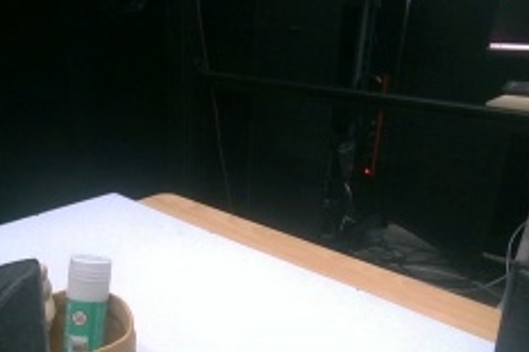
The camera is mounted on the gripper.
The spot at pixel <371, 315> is 0.0 in above the table.
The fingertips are 7.5 in off the table.
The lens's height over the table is 9.6 in.
